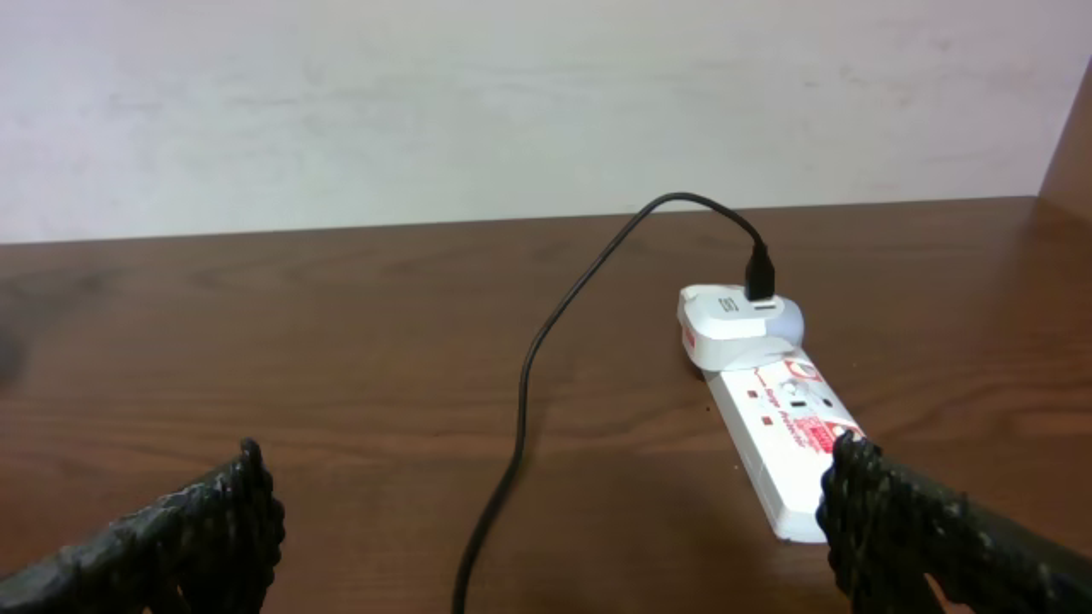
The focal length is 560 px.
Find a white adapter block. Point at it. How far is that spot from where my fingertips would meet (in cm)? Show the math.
Where the fingertips would meet: at (539, 507), depth ≈ 9.5 cm
White adapter block: at (787, 417), depth ≈ 29.7 cm
Forward = object depth − fingertip depth = 29.7 − 9.5 = 20.2 cm
Right of the fingertips ≈ 13.3 cm
Down from the fingertips ≈ 2.6 cm
Total distance = √(forward² + right² + down²) = √(20.2² + 13.3² + 2.6²) = 24.3 cm
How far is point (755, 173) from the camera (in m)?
0.593
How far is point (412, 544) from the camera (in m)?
0.272
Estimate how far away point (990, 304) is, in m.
0.427
